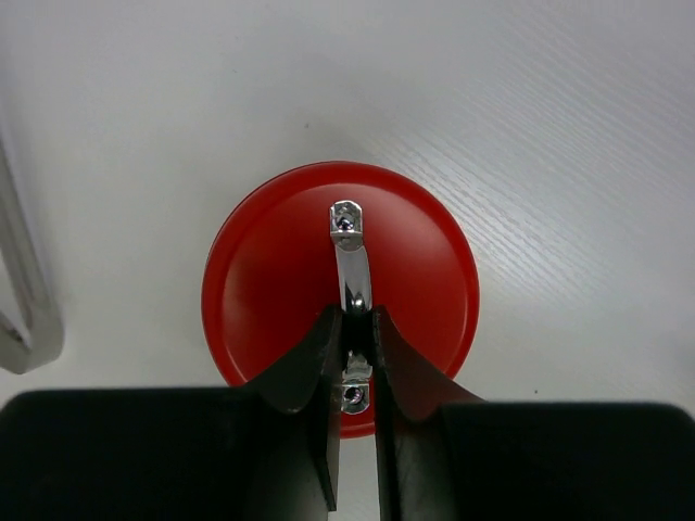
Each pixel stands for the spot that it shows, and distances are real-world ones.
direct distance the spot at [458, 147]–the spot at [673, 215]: 11.6 cm
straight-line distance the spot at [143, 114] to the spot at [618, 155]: 24.0 cm
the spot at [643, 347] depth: 21.6 cm
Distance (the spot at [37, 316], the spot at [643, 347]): 31.0 cm
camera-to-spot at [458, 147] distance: 21.2 cm
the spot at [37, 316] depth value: 21.2 cm
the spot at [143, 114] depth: 21.0 cm
